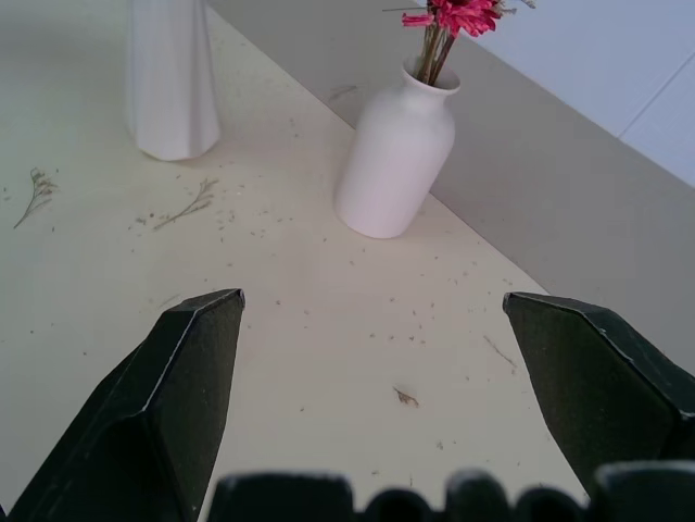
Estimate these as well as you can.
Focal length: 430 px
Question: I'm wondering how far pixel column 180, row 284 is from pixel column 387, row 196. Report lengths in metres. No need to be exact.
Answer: around 0.17m

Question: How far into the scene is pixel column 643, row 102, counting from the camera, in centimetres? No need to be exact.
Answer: around 60cm

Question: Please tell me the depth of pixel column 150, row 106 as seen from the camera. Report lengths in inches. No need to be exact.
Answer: around 13in

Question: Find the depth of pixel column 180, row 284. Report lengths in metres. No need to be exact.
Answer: around 0.31m

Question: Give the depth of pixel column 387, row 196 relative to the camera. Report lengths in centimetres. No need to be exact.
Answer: around 35cm

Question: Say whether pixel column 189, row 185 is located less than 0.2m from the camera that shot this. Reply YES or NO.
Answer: NO

